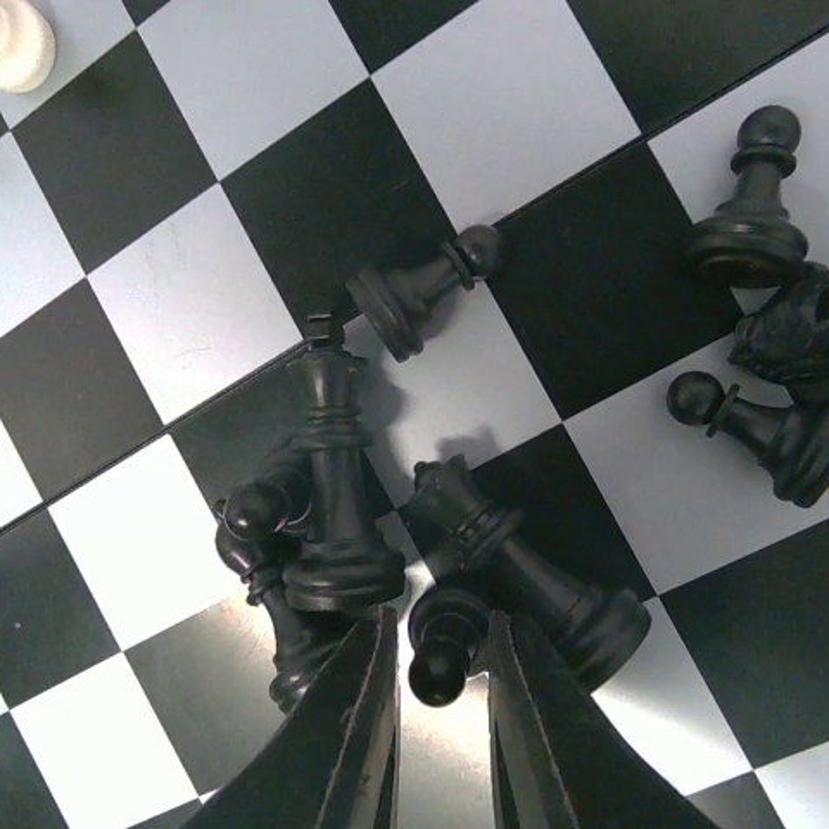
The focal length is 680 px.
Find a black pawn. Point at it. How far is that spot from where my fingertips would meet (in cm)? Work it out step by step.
Where the fingertips would meet: pixel (442, 651), depth ~ 9.6 cm
Black pawn: pixel (746, 246), depth ~ 8.8 cm
Forward = object depth - fingertip depth = 8.8 - 9.6 = -0.8 cm
Right of the fingertips ~ 4.0 cm
Down from the fingertips ~ -5.6 cm
Total distance = sqrt(forward**2 + right**2 + down**2) = sqrt((-0.8)**2 + 4.0**2 + (-5.6)**2) = 6.9 cm
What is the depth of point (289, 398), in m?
0.118
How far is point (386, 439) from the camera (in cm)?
11.4
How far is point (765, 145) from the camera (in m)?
0.092
